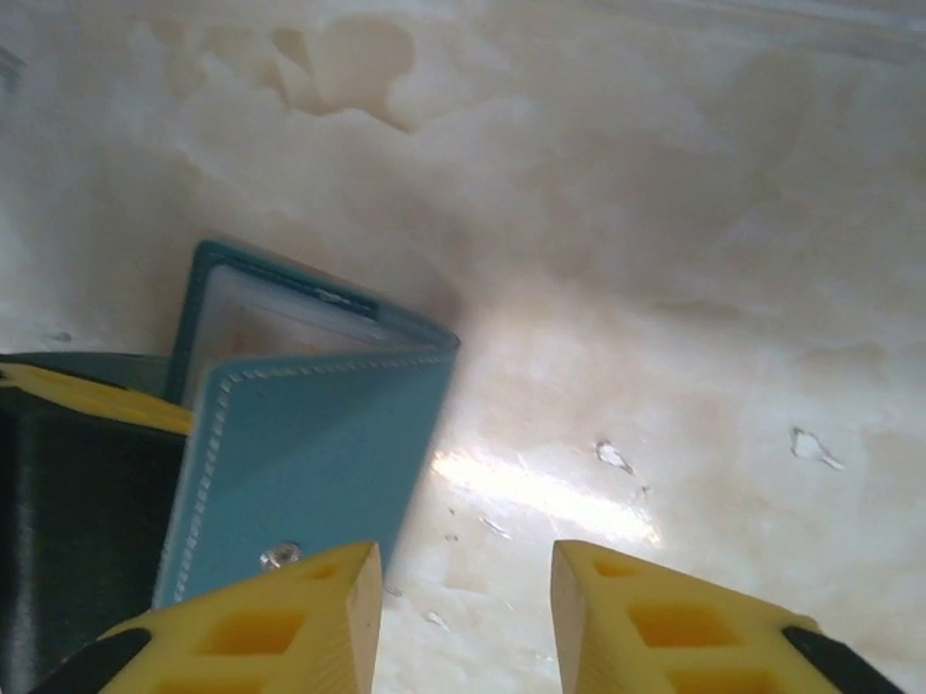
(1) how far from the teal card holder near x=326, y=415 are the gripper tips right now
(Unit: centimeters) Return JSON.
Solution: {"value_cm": 4.4}
